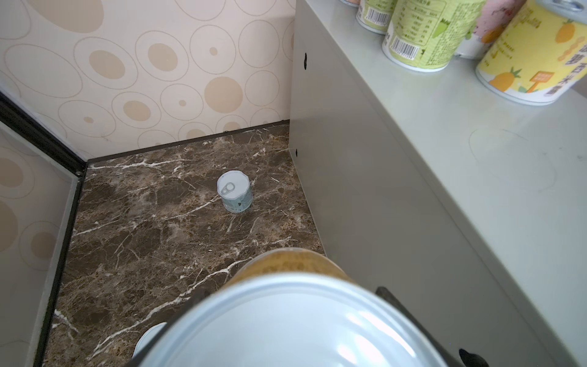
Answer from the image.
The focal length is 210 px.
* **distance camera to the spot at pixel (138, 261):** 0.44 meters
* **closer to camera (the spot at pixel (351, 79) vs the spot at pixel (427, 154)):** The spot at pixel (427, 154)
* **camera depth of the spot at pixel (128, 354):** 0.36 meters
